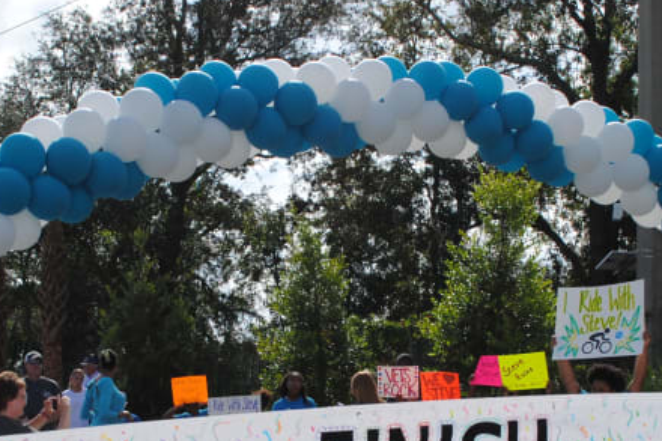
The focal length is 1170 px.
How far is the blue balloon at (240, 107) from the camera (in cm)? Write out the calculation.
Edge pixels: (236, 84), (236, 130)
Physical span: about 24.1 cm
Span in pixels = 130 - 84 = 46 px
Distance = focal length * physical span / span in pixels = 1170 * 24.1 / 46 = 613.0 cm
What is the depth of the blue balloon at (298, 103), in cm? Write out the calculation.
Edge pixels: (273, 102), (318, 102)
Physical span: about 24.6 cm
Span in pixels = 318 - 273 = 45 px
Distance = focal length * physical span / span in pixels = 1170 * 24.6 / 45 = 639.6 cm
